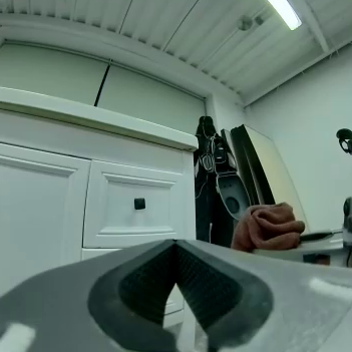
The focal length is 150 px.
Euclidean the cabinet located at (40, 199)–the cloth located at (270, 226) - 444 millimeters
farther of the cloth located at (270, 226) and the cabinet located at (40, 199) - the cabinet
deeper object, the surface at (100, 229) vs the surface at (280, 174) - the surface at (280, 174)
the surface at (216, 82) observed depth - 2516 millimeters
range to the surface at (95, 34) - 1453 millimeters
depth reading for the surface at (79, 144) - 362 millimeters
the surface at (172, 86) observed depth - 2334 millimeters
